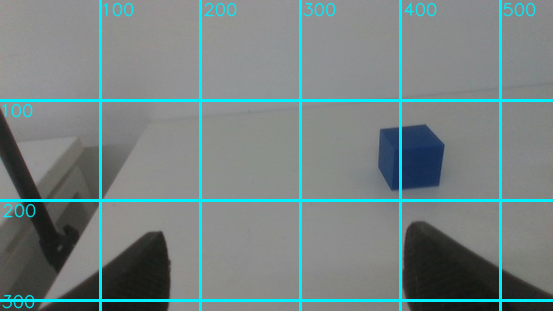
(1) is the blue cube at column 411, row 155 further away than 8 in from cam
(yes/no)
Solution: yes
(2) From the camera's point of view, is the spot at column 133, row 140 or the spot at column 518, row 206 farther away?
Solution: spot at column 133, row 140
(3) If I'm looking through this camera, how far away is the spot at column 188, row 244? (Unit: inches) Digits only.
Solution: 14.3
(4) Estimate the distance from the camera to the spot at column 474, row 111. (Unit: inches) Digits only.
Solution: 21.8
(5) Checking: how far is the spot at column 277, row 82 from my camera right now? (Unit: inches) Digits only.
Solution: 23.8
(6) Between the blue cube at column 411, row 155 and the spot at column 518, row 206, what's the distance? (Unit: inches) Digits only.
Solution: 4.2
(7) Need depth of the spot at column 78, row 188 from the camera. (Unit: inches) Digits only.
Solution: 24.5
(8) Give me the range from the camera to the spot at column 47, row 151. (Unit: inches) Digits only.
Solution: 23.1
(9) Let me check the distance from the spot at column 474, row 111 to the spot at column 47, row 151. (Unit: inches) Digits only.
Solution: 24.7
